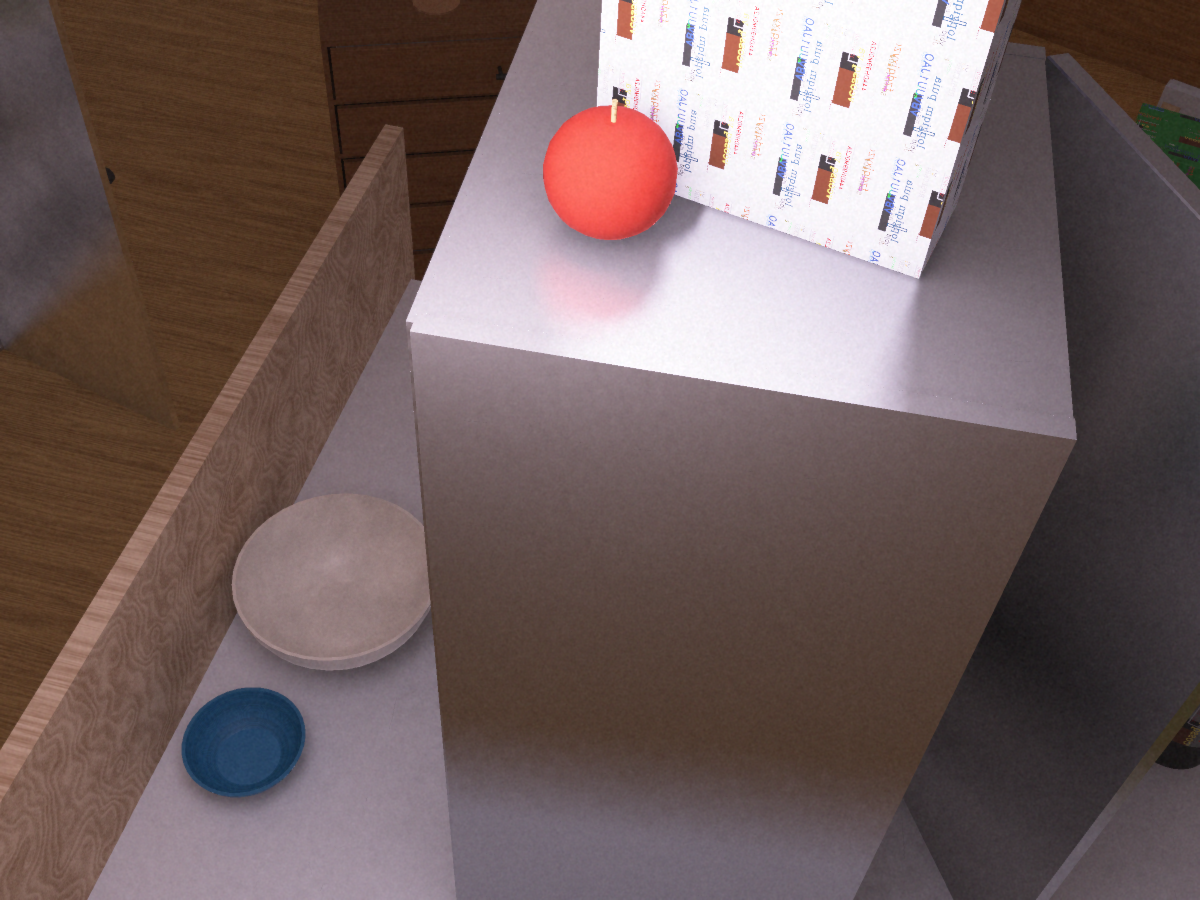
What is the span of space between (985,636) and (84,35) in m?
3.23

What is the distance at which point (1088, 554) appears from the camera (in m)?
0.78

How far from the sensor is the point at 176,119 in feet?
10.54

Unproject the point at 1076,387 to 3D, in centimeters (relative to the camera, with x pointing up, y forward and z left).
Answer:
(3.6, 75.9, -27.6)

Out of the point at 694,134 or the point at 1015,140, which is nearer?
the point at 694,134

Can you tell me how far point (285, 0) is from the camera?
11.781ft

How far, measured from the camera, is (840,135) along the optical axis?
1.843ft

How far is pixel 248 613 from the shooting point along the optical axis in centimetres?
115.6

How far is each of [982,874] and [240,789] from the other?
598 millimetres

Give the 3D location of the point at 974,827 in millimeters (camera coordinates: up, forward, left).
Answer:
(-287, 997, -285)

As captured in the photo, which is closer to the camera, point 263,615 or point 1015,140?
point 1015,140

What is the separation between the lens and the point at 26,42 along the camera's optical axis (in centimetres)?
194.9

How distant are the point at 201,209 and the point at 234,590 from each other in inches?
80.91

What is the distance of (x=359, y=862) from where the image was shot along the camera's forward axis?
105.8 cm

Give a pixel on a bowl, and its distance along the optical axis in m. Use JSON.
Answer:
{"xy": [243, 742], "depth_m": 1.119}

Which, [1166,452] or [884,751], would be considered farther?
[884,751]

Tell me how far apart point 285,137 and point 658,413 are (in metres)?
2.83

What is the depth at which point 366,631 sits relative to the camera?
1198mm
